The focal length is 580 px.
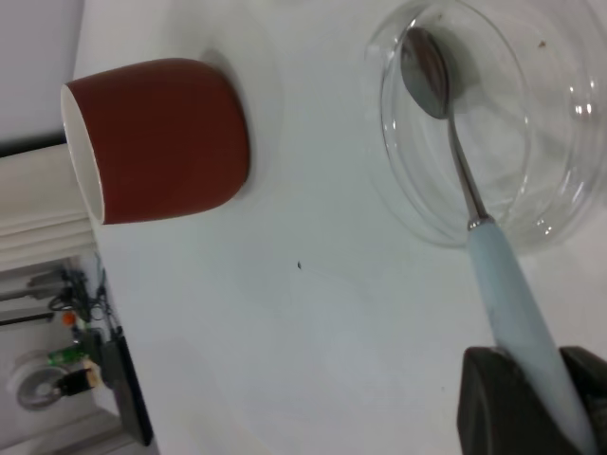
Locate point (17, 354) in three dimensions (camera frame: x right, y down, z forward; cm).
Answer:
(-127.5, 55.7, 264.6)

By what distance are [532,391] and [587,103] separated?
0.09 m

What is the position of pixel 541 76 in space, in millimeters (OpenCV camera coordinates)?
(68, -44, 163)

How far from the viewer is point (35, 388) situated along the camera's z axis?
2656 mm

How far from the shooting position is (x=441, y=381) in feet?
0.79

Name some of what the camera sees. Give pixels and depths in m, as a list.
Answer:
- lid [475, 134]: 0.188 m

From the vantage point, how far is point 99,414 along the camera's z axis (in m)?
2.88

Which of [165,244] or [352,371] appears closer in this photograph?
[352,371]

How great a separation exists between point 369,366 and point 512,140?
148mm

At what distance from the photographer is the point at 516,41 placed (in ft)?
0.55

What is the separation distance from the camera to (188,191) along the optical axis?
327 millimetres

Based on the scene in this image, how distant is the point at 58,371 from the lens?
2694 millimetres

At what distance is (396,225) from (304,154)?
0.237 feet

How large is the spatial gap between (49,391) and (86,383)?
1.449 feet

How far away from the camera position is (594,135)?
0.15 m

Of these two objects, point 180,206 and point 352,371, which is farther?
point 180,206

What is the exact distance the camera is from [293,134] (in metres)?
0.29

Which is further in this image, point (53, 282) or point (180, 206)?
point (53, 282)
